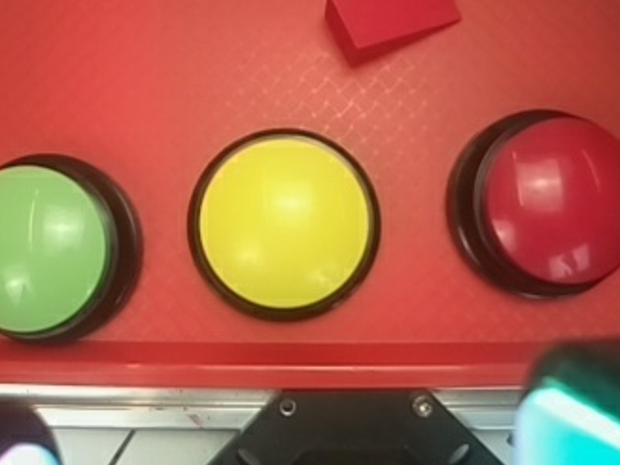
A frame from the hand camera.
Estimate depth: the surface at (418, 97). Measure in millimeters. Format: JSON Answer: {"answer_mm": 296}
Check whether the camera can see a red block. Format: JSON Answer: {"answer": true}
Give a pixel on the yellow button, and its distance along the optical axis in millimeters. Format: JSON Answer: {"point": [284, 222], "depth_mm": 256}
What is the depth value of the red button? Measure in millimeters. Format: JSON Answer: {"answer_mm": 258}
